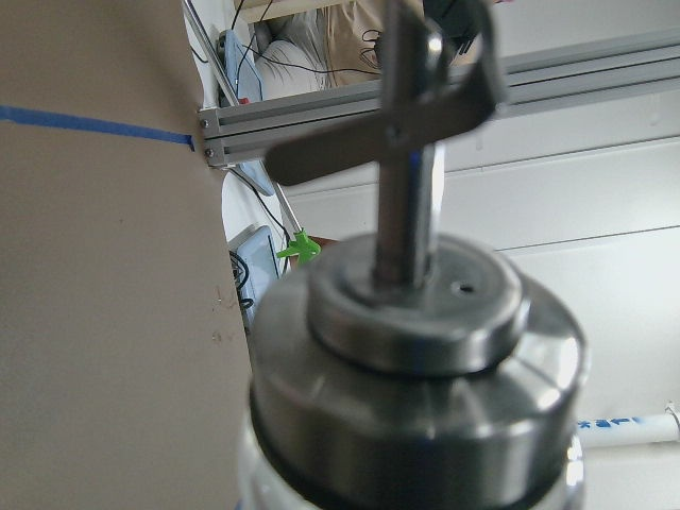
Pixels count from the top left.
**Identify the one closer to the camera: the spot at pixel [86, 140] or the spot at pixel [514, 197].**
spot at pixel [86, 140]

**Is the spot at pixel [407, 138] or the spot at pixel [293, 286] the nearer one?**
spot at pixel [407, 138]

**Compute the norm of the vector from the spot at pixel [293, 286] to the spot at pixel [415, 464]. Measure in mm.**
67

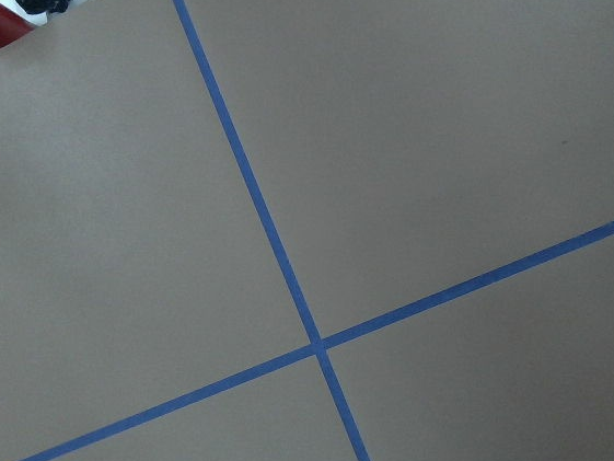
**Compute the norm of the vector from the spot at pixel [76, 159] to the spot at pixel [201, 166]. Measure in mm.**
130

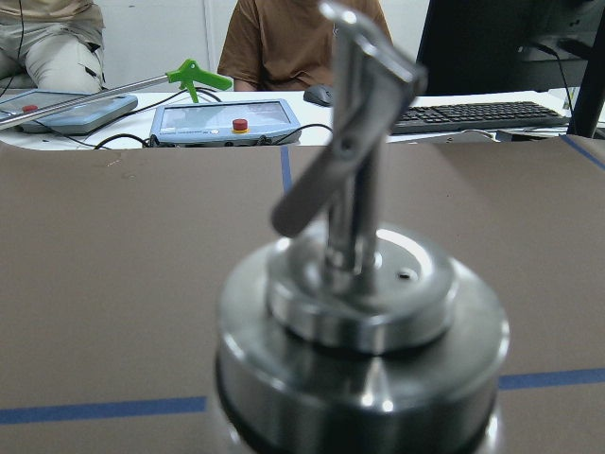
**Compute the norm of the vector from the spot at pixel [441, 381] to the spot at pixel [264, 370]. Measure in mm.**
60

